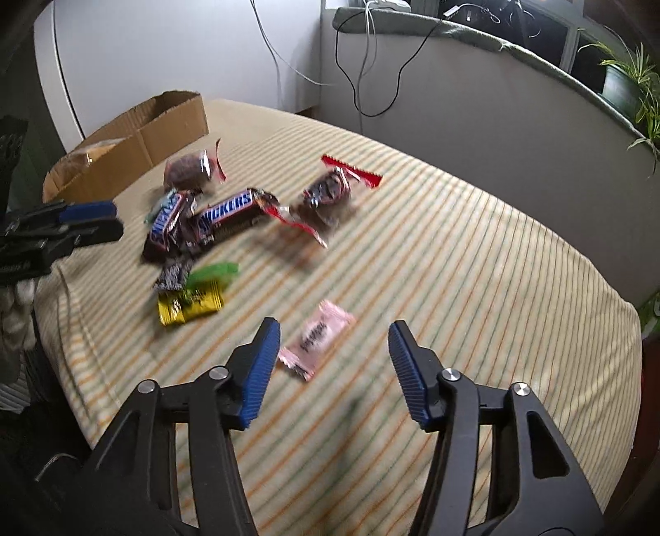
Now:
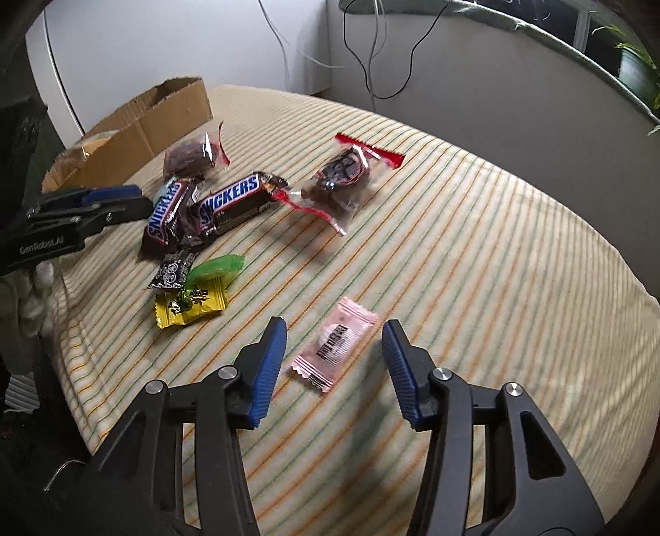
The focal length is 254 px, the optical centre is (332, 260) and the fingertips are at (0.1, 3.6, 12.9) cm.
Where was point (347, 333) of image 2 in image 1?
[326, 330]
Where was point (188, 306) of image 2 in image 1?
[188, 305]
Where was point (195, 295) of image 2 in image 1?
[194, 295]
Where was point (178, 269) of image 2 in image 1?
[179, 272]
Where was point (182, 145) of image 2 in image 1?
[182, 160]
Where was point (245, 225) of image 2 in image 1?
[239, 236]
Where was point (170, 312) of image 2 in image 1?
[172, 310]
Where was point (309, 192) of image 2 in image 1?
[296, 209]
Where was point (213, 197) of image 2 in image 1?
[211, 209]
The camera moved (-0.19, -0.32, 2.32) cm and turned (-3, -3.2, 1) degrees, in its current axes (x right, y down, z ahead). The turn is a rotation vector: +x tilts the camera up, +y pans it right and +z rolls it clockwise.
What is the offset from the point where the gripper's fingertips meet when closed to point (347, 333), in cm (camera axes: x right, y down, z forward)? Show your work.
In image 1: (326, 330)
Lens distortion: small
Corrected for the turn = (326, 330) rotated by (3, 3.2, -1) degrees = (341, 316)
Parallax in y = 316 − 333 = -17 px
Pixels from centre = 316 − 260 = 56 px
Depth = (focal length × move down − pixels from centre × move ahead) ÷ parallax = (254 × (-0.32) − 56 × 2.32) ÷ (-17) = (-81.28 − 129.92) ÷ (-17) = -211.2 ÷ (-17) = 12.4 cm
Right of the camera ≈ 0.8 cm
Down from the camera ≈ 3.7 cm
Offset = (right, down, depth) − fingertips = (0.8, 3.7, 12.4) − (0.1, 3.6, 12.9) = (0.7, 0.1, -0.5) cm
Is that point where the fingertips would close? yes
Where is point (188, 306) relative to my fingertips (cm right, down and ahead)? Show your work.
In image 1: (188, 305)
Lens distortion: too large to triangulate
Estimated depth ≈ 12.5 cm
Right of the camera ≈ -8.1 cm
Down from the camera ≈ 2.6 cm
Offset = (right, down, depth) − fingertips = (-8.1, 2.6, 12.5) − (0.1, 3.6, 12.9) = (-8.2, -1.0, -0.4) cm
Is that point where the fingertips would close? no
